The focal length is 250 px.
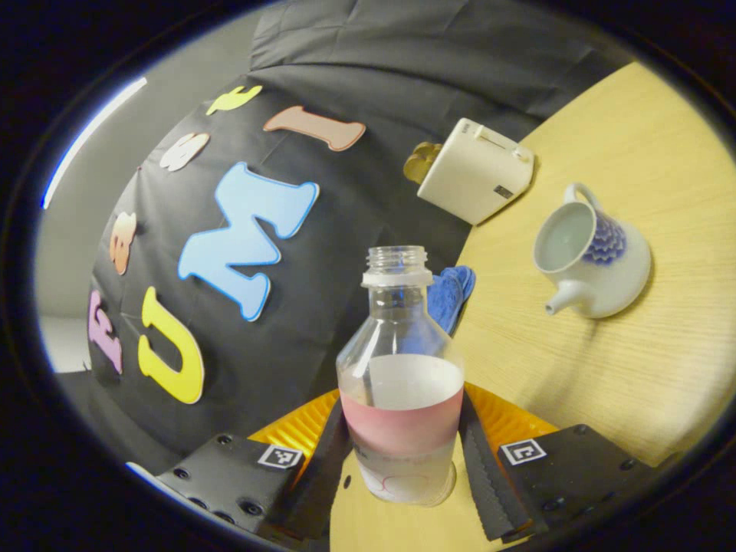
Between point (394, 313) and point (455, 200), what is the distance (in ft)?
1.36

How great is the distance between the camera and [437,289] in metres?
0.50

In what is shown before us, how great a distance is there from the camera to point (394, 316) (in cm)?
10.5

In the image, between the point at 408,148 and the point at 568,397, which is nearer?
the point at 568,397

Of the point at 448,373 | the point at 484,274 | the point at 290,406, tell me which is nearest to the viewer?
the point at 448,373

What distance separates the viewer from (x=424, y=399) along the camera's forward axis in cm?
8.9

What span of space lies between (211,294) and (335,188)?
0.42 meters

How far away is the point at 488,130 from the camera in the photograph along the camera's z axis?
29.6 cm

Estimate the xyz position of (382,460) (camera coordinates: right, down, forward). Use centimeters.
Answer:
(0.4, 11.0, 9.4)

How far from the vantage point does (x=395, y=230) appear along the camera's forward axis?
0.53 meters

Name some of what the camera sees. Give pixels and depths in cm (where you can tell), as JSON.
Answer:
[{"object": "water bottle", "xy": [400, 383]}, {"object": "teapot", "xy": [589, 257], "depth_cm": 10.0}, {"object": "table", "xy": [678, 322]}, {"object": "toaster", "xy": [473, 170], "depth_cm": 32.9}, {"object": "blue towel", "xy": [449, 292], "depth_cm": 44.5}]

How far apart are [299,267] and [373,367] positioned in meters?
0.46

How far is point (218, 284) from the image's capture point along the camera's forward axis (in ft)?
1.72

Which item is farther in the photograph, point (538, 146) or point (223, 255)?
point (223, 255)

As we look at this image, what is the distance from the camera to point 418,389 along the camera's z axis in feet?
0.30

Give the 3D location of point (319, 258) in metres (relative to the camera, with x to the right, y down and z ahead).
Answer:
(-0.107, -0.042, 0.524)

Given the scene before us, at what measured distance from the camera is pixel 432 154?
0.41 metres

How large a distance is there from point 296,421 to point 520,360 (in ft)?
0.75
